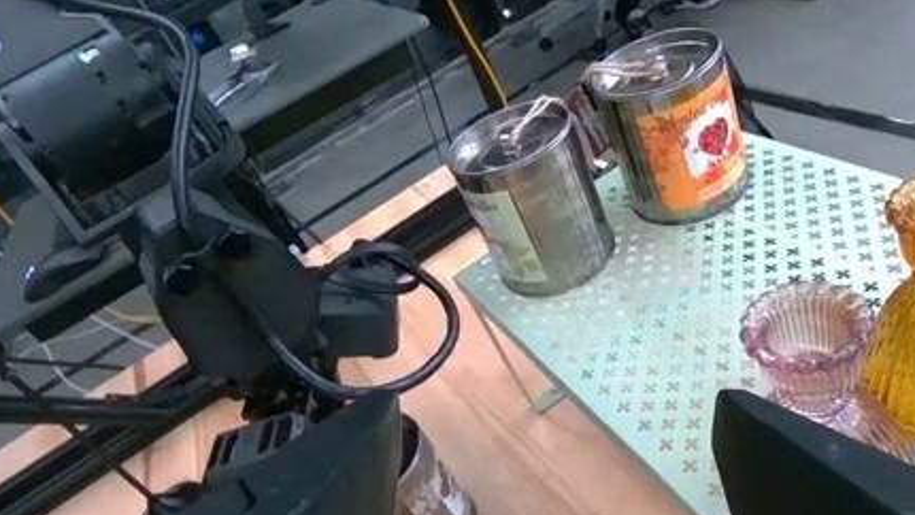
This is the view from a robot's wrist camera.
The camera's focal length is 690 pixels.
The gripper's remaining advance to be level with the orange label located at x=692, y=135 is 29.3 centimetres.
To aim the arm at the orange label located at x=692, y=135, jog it 9.3 centimetres right and 0.5 centimetres up.
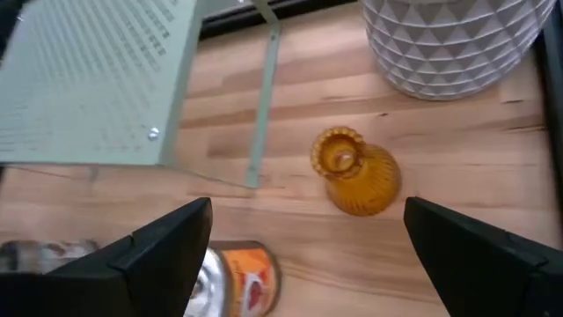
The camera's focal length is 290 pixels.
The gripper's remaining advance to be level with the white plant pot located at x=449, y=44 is 9.9 centimetres.
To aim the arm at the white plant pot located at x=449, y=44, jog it 9.2 centimetres right and 6.0 centimetres up.
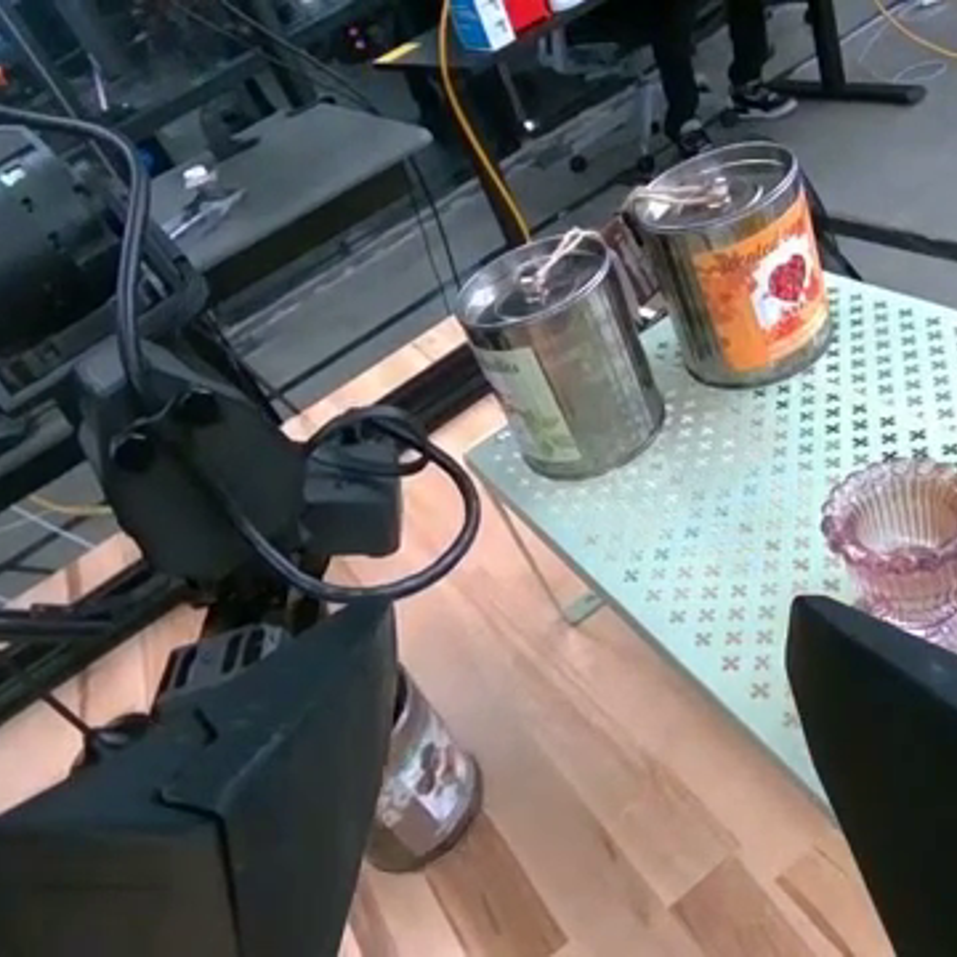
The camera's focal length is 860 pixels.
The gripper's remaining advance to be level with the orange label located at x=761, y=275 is 29.3 centimetres.
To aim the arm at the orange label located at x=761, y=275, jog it 9.3 centimetres right and 0.6 centimetres up.
